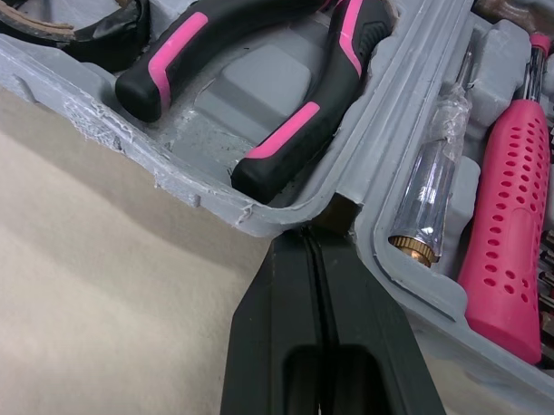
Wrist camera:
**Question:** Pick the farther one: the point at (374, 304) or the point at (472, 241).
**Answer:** the point at (472, 241)

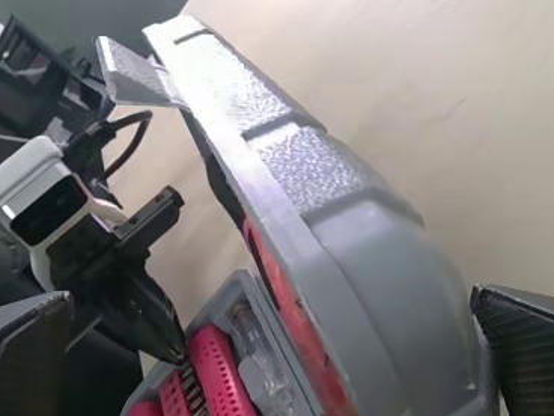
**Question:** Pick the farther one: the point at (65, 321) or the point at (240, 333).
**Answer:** the point at (240, 333)

